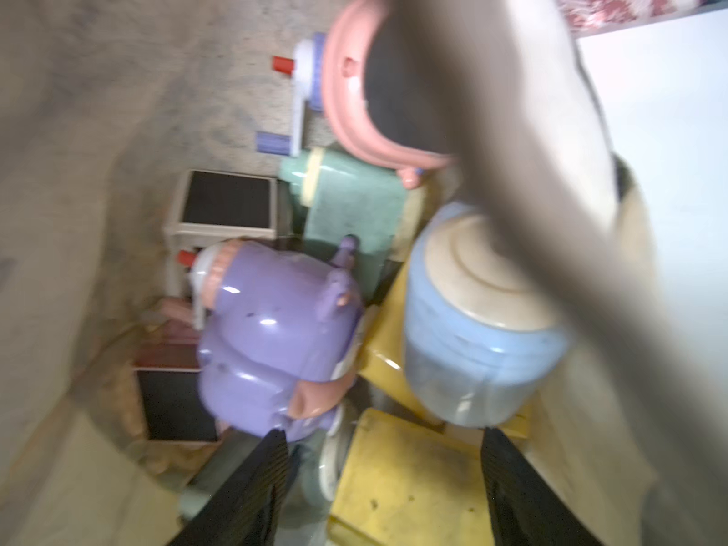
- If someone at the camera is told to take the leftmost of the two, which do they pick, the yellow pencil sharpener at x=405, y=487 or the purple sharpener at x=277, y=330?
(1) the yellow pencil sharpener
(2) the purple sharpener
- 2
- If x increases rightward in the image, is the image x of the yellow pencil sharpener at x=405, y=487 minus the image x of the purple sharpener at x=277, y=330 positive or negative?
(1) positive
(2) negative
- 1
